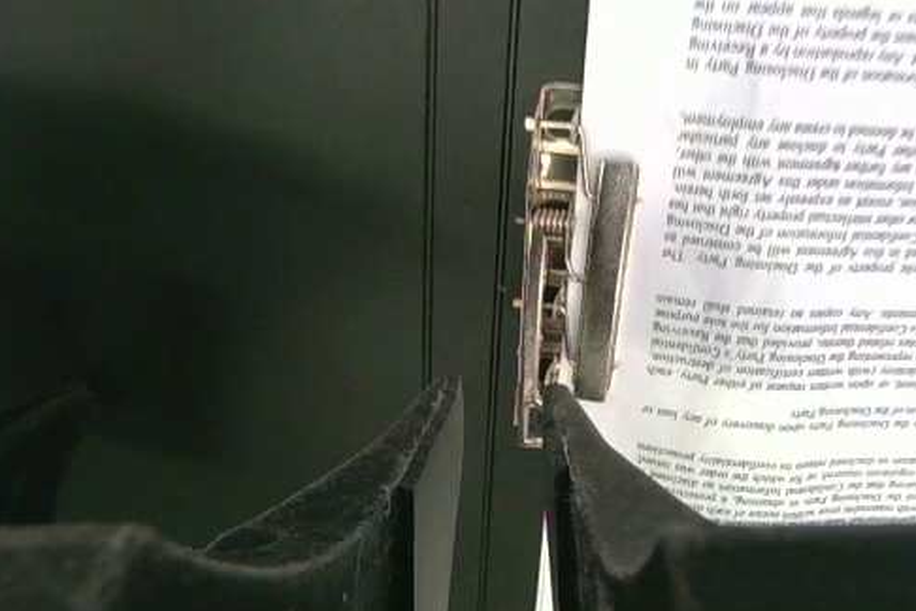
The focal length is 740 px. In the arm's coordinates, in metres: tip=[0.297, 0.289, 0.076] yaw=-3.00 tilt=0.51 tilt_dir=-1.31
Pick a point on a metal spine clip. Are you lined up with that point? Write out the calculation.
Metal spine clip: at (562, 280)
Going straight down, the gripper lands at: (521, 306)
Offset right in the picture ≈ 0.011 m
Offset up in the picture ≈ 0.007 m
Picture right, in the arm's axes = (cos(yaw), sin(yaw)) = (cos(-3.00), sin(-3.00)) = (-0.990, -0.141)
Picture up, in the arm's axes = (-sin(yaw), cos(yaw)) = (0.141, -0.990)
Move = offset right × picture right + offset up × picture up = 0.011 × (-0.990, -0.141) + 0.007 × (0.141, -0.990) = (-0.010, -0.008) m
New position = tip + move = (0.297, 0.289) + (-0.010, -0.008) = (0.287, 0.281) m
Length of the move = √((-0.010)² + (-0.008)²) = 0.013 m
Lined up (within 0.02 m)? 0.013 < 0.02, so yes
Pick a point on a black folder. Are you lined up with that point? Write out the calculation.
Black folder: at (202, 132)
Going straight down, the gripper lands at: (521, 306)
Offset right in the picture ≈ -0.082 m
Offset up in the picture ≈ 0.046 m
Picture right, in the arm's axes = (cos(yaw), sin(yaw)) = (cos(-3.00), sin(-3.00)) = (-0.990, -0.141)
Picture up, in the arm's axes = (-sin(yaw), cos(yaw)) = (0.141, -0.990)
Move = offset right × picture right + offset up × picture up = -0.082 × (-0.990, -0.141) + 0.046 × (0.141, -0.990) = (0.088, -0.034) m
New position = tip + move = (0.297, 0.289) + (0.088, -0.034) = (0.385, 0.255) m
Length of the move = √(0.088² + (-0.034)²) = 0.094 m
Lined up (within 0.02 m)? 0.094 ≥ 0.02, so no
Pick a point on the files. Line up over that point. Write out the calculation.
Files: at (864, 132)
Going straight down, the gripper lands at: (521, 306)
Offset right in the picture ≈ 0.082 m
Offset up in the picture ≈ 0.046 m
Picture right, in the arm's axes = (cos(yaw), sin(yaw)) = (cos(-3.00), sin(-3.00)) = (-0.990, -0.141)
Picture up, in the arm's axes = (-sin(yaw), cos(yaw)) = (0.141, -0.990)
Move = offset right × picture right + offset up × picture up = 0.082 × (-0.990, -0.141) + 0.046 × (0.141, -0.990) = (-0.075, -0.057) m
New position = tip + move = (0.297, 0.289) + (-0.075, -0.057) = (0.222, 0.232) m
Length of the move = √((-0.075)² + (-0.057)²) = 0.094 m
Already lined up (within 0.02 m)? 0.094 ≥ 0.02, so no
